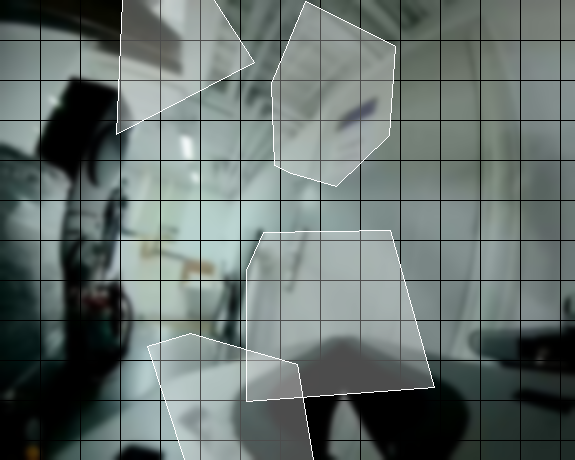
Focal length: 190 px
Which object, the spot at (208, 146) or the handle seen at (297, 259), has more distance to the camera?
spot at (208, 146)
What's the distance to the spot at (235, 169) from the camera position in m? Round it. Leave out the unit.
4.0
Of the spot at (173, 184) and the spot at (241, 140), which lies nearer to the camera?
spot at (241, 140)
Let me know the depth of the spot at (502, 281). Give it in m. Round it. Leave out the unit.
0.2
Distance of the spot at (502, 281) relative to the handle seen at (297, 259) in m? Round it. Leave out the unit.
0.8
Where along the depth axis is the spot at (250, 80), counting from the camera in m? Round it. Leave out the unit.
1.5
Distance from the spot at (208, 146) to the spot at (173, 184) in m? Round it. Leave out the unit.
3.2
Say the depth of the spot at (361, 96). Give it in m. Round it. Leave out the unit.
0.9
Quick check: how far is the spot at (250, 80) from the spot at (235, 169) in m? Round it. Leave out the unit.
2.6
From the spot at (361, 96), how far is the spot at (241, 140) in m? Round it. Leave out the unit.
1.9
